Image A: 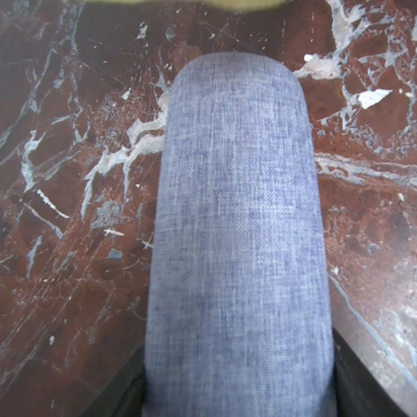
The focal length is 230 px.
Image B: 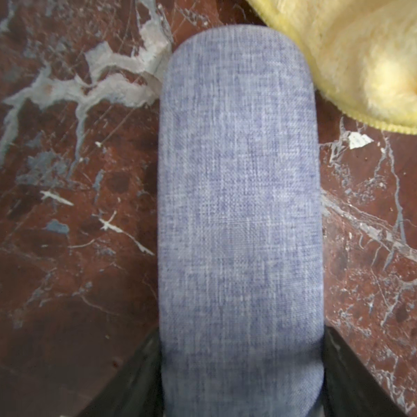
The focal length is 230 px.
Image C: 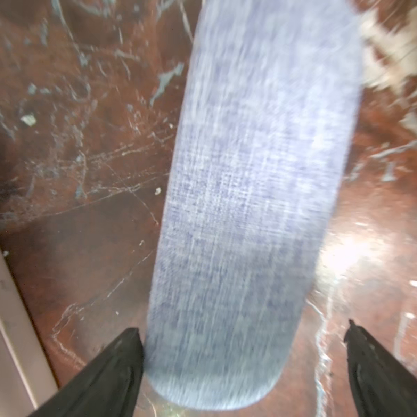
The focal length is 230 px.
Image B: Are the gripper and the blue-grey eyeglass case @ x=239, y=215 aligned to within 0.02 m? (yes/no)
no
